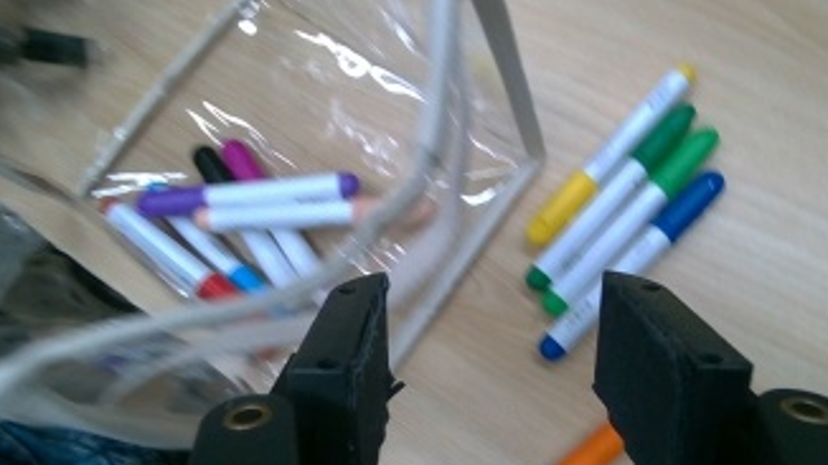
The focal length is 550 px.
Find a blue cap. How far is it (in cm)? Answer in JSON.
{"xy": [676, 219], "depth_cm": 29.2}
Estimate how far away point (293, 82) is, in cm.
36.3
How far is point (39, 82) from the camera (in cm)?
39.5
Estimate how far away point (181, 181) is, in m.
0.358
